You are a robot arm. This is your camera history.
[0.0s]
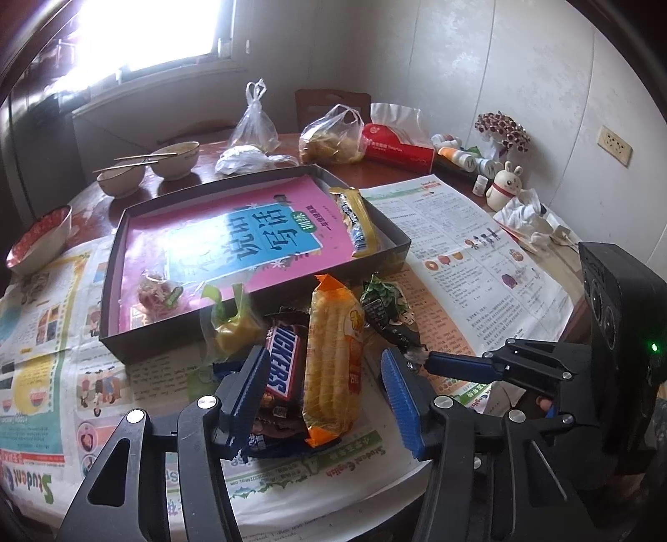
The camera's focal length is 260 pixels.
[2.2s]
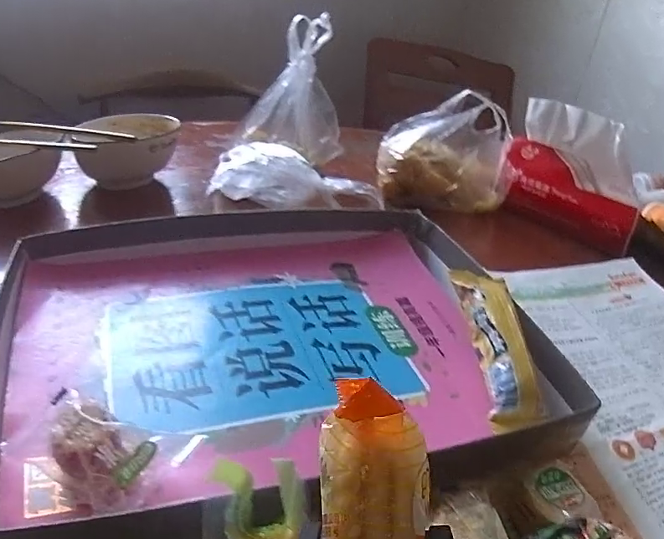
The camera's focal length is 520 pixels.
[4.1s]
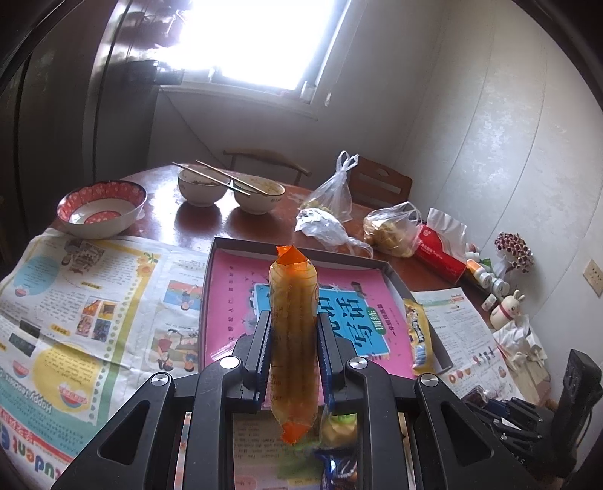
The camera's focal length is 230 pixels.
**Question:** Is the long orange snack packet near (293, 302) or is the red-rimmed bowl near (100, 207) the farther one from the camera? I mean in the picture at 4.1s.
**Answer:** The red-rimmed bowl, it's more distant.

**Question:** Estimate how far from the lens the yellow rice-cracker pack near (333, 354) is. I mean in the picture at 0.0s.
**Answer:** The camera is 142 millimeters from the yellow rice-cracker pack near (333, 354).

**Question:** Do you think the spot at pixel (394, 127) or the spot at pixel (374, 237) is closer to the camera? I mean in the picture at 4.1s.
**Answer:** The spot at pixel (374, 237) is in front.

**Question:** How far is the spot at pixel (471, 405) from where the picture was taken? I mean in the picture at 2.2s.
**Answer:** Maybe 268 millimeters.

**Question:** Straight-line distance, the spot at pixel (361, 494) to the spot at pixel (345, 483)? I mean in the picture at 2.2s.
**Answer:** Best guess: 4 millimeters.

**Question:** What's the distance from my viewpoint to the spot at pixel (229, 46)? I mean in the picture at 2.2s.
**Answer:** Maybe 1260 millimeters.

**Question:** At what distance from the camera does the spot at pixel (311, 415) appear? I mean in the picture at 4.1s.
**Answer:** It's 94 millimeters away.

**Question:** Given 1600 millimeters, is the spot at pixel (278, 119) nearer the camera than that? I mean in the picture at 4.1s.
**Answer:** Yes.

